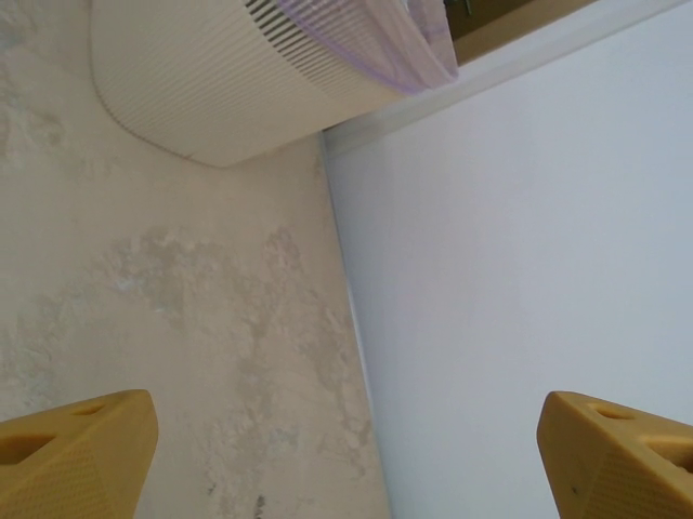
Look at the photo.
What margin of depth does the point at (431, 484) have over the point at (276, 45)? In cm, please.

38.2

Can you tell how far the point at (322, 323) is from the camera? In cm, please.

64.9

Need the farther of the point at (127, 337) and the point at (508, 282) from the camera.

point at (508, 282)

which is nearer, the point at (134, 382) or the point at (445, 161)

point at (134, 382)

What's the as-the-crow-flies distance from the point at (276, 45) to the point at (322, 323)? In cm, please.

41.1

